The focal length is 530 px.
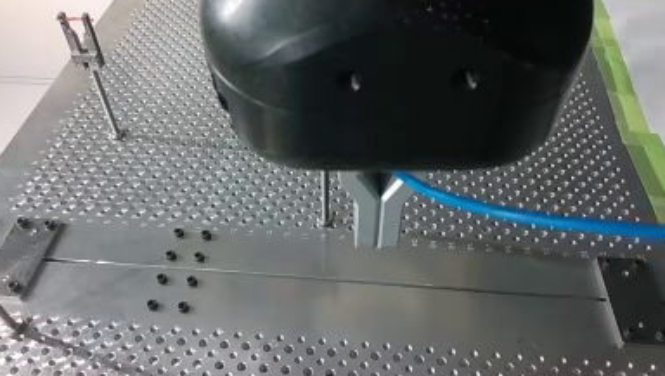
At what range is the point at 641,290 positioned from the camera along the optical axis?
1.729 feet

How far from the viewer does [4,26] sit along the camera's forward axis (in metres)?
1.765

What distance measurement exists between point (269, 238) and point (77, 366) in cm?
21.7

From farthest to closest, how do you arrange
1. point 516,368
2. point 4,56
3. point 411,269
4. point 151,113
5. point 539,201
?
point 4,56, point 151,113, point 539,201, point 411,269, point 516,368

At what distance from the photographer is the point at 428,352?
19.24 inches

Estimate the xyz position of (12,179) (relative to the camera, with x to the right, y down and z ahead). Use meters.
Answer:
(-0.381, -0.010, 0.631)

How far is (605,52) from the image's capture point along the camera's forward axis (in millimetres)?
836

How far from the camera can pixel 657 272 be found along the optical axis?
0.545m

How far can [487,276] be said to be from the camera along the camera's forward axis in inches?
21.34

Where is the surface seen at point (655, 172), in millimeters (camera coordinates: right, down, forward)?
(397, -19, 651)

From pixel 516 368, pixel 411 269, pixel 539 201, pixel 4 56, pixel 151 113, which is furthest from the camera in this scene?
pixel 4 56

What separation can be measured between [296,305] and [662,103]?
1.978 ft

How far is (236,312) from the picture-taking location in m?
0.510

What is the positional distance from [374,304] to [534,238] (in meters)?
0.198

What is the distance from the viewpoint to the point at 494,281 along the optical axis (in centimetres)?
53.8

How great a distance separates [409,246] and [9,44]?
1813 millimetres

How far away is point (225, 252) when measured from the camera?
0.560 metres

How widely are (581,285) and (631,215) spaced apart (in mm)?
128

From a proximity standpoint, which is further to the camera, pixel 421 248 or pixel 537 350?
pixel 421 248

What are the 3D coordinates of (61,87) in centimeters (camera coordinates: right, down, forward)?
(-38.7, -14.3, 76.0)

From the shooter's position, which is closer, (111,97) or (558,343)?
(558,343)

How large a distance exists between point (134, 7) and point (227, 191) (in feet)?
1.596
